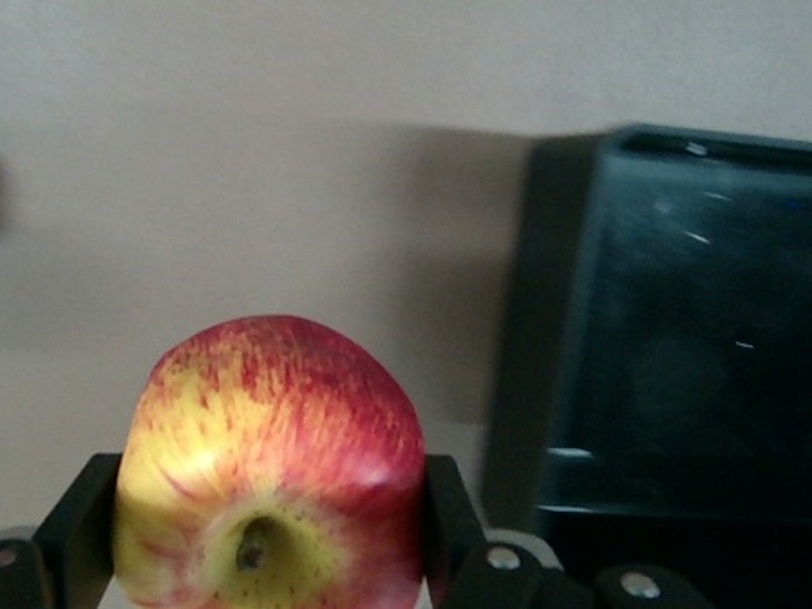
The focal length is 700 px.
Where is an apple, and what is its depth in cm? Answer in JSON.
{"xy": [266, 524], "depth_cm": 14.0}
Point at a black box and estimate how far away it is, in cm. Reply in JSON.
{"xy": [689, 418], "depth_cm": 44.5}
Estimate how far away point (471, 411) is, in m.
0.438
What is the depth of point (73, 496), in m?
0.136
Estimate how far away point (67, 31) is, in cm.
37.7
